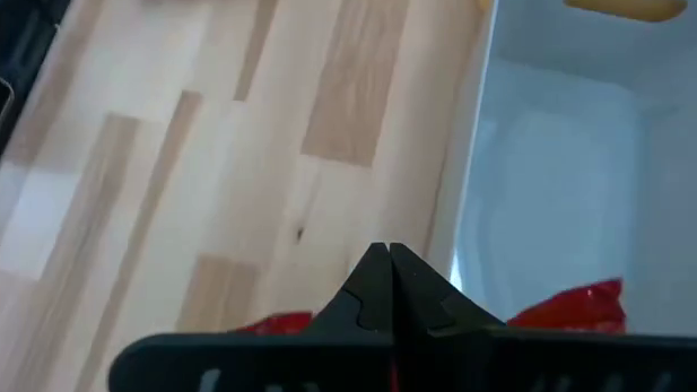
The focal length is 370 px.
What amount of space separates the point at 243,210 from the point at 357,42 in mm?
147

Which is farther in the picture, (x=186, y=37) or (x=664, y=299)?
(x=186, y=37)

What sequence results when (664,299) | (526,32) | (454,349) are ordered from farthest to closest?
(526,32) → (664,299) → (454,349)

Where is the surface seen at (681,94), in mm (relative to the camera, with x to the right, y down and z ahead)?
(216, -66, 234)

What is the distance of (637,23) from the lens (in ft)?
0.73

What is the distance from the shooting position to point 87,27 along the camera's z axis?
0.28 meters

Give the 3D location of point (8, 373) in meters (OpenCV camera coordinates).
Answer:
(-0.204, 0.106, 0.215)

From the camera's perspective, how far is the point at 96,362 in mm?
216

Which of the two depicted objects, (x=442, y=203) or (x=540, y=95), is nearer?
(x=442, y=203)

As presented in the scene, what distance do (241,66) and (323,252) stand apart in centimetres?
14.9

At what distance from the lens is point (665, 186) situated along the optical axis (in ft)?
0.76

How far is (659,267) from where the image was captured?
0.22 m

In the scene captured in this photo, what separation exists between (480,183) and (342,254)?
102 millimetres

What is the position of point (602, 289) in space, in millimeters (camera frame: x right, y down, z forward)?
(155, 57, 220)

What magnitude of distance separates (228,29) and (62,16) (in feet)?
0.43

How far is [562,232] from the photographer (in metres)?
0.23

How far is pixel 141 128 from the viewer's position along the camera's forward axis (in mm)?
254

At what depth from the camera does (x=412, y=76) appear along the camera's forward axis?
0.26 metres

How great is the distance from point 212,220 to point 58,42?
0.19 metres

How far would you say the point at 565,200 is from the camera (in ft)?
0.77

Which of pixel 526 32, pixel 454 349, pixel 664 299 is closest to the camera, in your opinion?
pixel 454 349

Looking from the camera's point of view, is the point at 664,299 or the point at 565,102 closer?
the point at 664,299

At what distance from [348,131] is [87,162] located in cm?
18.1
